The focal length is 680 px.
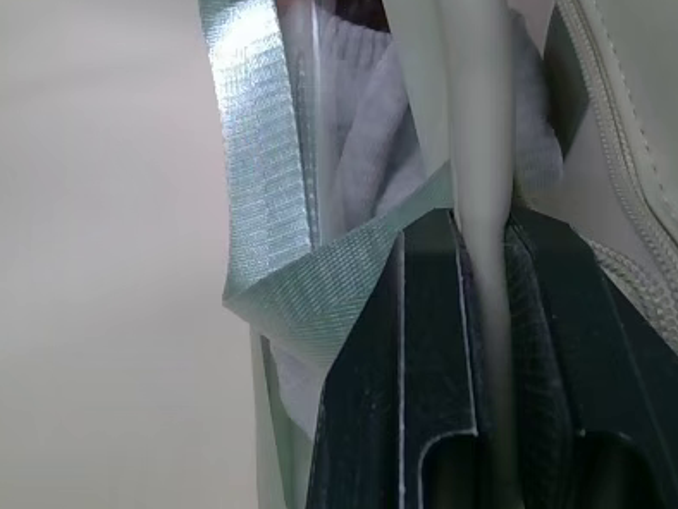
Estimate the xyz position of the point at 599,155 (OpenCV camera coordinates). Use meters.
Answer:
(0.042, -0.016, 0.105)

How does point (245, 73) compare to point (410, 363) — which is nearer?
point (410, 363)

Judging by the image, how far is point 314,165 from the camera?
16.2cm

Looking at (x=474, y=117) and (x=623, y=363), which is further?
(x=474, y=117)

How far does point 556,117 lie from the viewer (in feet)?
0.374

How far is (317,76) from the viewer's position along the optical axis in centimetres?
17.8

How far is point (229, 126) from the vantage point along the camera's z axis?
180mm

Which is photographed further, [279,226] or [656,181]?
[279,226]

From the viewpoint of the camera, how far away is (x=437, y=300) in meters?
0.070

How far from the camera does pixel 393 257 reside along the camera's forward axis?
77 mm

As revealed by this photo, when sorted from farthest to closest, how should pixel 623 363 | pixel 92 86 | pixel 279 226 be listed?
pixel 92 86 → pixel 279 226 → pixel 623 363

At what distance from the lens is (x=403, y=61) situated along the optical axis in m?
0.108

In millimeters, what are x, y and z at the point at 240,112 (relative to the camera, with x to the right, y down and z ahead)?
(-26, -37, 179)

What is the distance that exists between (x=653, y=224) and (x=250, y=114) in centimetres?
11.1

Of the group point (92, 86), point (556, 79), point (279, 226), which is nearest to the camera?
point (556, 79)

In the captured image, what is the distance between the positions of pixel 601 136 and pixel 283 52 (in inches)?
3.96

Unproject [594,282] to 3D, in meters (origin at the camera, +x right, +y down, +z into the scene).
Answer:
(0.027, 0.003, 0.069)

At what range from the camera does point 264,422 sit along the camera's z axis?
20.2cm

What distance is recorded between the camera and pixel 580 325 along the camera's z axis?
0.065 meters

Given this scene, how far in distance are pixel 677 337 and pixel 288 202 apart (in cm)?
9.4

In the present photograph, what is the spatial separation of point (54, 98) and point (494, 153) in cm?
20.8
